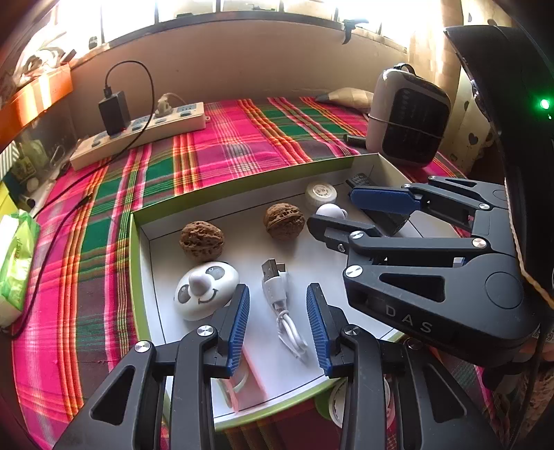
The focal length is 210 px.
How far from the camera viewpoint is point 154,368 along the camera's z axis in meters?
0.059

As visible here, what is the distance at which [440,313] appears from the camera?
0.049 metres

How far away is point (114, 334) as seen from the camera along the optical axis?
0.356 feet

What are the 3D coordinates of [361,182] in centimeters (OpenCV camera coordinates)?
(7.7, -5.1, 18.5)

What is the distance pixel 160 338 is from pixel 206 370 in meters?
0.066

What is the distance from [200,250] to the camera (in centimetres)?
13.4

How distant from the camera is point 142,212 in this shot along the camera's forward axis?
0.444ft

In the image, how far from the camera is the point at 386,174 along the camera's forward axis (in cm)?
20.1

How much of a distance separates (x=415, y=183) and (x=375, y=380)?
13.4 cm

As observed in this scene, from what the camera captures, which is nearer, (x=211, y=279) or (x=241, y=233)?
(x=211, y=279)

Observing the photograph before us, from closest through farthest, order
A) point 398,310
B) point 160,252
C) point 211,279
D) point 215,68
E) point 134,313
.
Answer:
point 398,310 < point 134,313 < point 211,279 < point 160,252 < point 215,68

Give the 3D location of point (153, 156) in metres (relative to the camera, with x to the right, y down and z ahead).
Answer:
(-0.169, -0.109, 0.237)

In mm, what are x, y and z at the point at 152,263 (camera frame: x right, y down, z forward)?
(-98, 21, 144)

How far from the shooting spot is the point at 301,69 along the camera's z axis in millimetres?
402

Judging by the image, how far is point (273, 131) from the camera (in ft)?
0.943

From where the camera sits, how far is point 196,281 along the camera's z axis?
11.3 cm

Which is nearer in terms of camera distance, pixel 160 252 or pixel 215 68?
pixel 160 252

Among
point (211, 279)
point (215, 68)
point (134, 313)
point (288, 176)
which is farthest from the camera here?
point (215, 68)

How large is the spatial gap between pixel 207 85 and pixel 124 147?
25.3 cm

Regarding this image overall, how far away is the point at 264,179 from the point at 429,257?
0.132m

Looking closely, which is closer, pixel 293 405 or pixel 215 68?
pixel 293 405

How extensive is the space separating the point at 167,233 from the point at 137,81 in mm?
430

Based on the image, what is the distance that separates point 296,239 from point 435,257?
109mm
